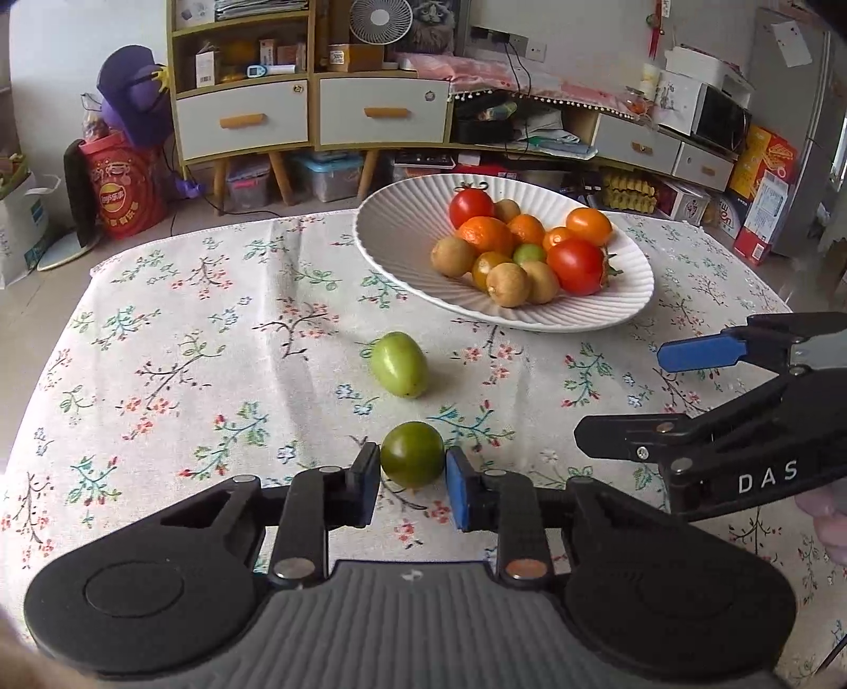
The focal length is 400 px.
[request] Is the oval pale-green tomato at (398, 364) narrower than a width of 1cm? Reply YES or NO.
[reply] NO
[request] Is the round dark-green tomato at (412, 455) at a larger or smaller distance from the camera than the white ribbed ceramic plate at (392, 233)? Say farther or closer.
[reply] closer
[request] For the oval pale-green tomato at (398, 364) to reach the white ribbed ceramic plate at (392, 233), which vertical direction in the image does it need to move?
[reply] up
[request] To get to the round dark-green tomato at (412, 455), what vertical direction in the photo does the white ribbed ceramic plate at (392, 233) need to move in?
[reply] down
